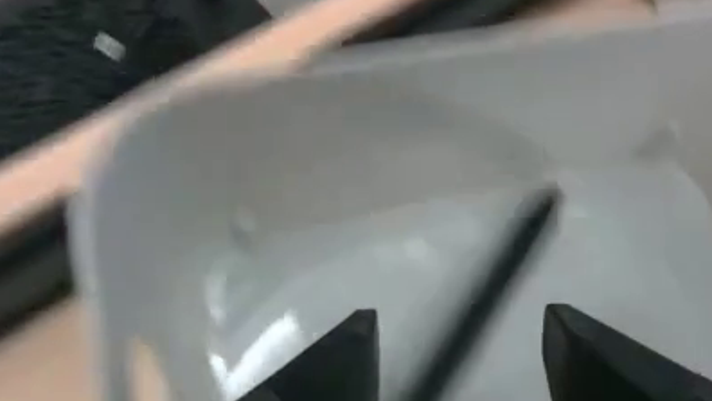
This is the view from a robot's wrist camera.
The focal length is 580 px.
(1) Guess how far pixel (20, 367) is from the lens. Give it in cm.
Solution: 15.8 cm.
(2) In terms of distance to the camera, which is greater: pixel (430, 294) or pixel (6, 26)?
Solution: Pixel (6, 26).
(3) please estimate depth for pixel (308, 245)
Give it in cm.
Solution: 17.8 cm.
(4) Of pixel (405, 33) and pixel (243, 371), which lies nearer to the camera?
Solution: Pixel (243, 371).
(5) From where this photo was taken, how far away is pixel (567, 245), in cm?
Solution: 18.8 cm.
